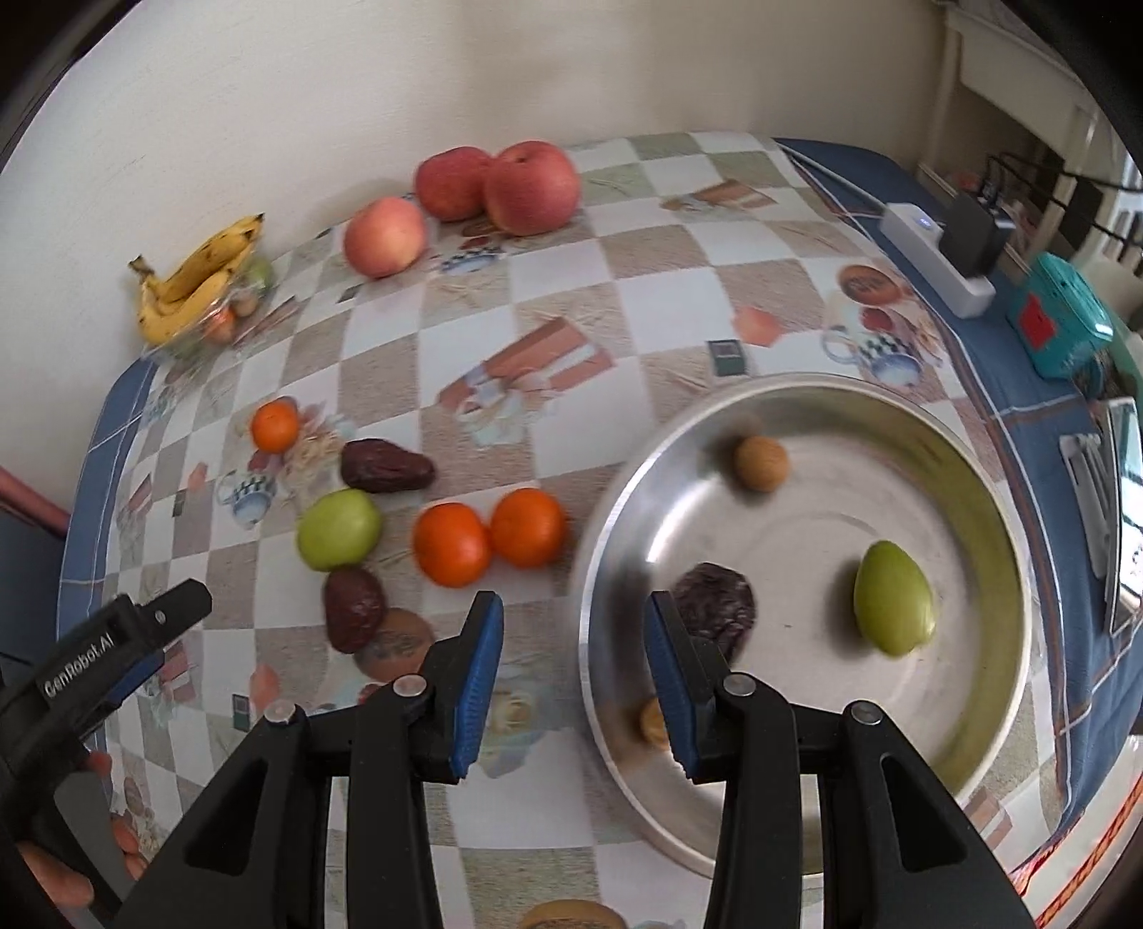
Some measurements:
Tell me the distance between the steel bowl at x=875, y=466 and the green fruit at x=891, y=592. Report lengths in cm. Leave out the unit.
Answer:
7.5
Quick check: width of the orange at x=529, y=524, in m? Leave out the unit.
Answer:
0.033
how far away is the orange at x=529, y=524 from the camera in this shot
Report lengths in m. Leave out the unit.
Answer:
0.185
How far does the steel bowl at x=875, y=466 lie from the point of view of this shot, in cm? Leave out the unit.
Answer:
19.0
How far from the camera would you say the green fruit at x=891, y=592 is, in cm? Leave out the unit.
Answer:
14.6
